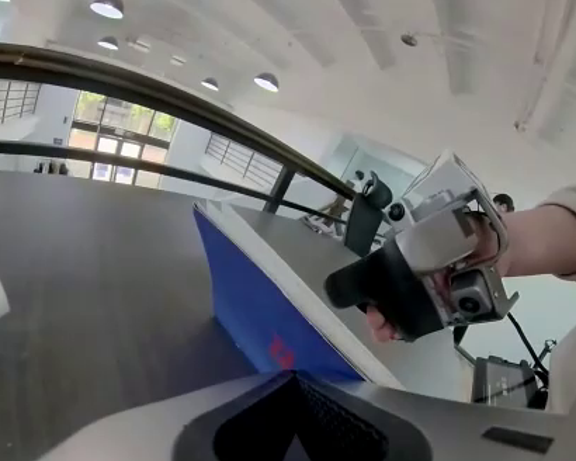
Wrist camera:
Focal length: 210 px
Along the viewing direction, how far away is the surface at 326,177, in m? That's 1.129 metres.
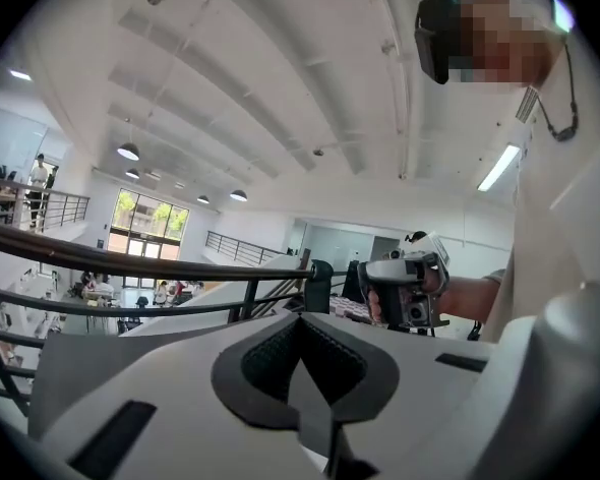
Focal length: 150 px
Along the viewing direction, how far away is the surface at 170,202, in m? That's 5.553 metres.
